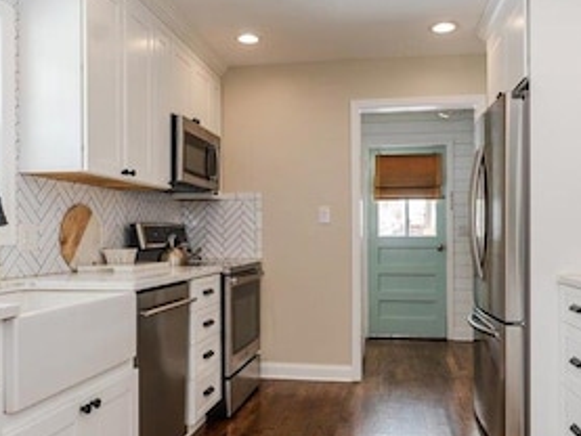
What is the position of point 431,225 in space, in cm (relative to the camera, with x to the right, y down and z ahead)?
(151, 9, 598)

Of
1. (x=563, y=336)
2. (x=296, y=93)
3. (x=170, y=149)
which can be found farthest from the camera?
(x=296, y=93)

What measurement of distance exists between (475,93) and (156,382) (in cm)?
304

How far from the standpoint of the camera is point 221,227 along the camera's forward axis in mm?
4383

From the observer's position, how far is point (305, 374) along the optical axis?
423cm

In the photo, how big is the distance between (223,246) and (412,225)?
8.16 feet

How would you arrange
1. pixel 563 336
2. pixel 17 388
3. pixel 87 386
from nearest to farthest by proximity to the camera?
pixel 17 388, pixel 87 386, pixel 563 336

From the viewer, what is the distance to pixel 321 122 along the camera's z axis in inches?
170

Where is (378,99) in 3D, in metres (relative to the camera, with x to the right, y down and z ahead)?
(0.67, -0.89, 4.26)

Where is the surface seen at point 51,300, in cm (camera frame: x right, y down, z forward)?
(-83, 29, 199)

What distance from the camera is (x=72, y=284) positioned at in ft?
7.43

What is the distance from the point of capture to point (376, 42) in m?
3.97

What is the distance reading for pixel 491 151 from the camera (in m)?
2.91

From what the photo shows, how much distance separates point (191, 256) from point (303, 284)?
858 millimetres

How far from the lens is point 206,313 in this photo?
10.3 ft

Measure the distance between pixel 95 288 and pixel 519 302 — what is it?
190 cm

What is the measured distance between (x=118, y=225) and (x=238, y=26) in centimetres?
148

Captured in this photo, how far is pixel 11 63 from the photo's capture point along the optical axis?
252 centimetres

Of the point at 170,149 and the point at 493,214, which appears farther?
the point at 170,149

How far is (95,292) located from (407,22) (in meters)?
2.56

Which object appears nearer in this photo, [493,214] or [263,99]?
[493,214]

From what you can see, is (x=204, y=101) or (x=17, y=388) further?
(x=204, y=101)

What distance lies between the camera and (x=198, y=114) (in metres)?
3.97
